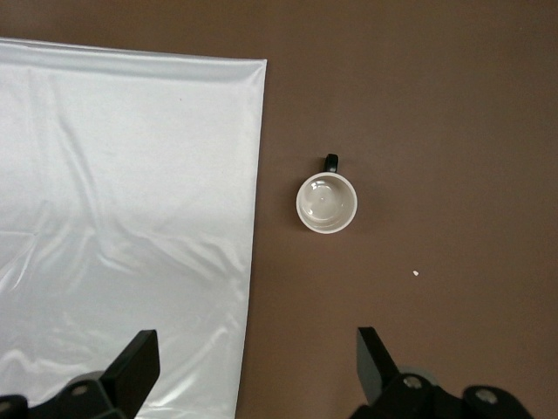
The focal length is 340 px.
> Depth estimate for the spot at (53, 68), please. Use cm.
around 60.5 centimeters
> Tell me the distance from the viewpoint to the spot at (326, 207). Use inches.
around 23.9 inches
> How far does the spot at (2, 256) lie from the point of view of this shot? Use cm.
around 64.3 centimeters
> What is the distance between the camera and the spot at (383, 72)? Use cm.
around 58.2 centimeters
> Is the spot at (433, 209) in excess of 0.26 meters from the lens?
yes
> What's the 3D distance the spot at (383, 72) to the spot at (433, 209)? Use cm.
around 25.8 centimeters
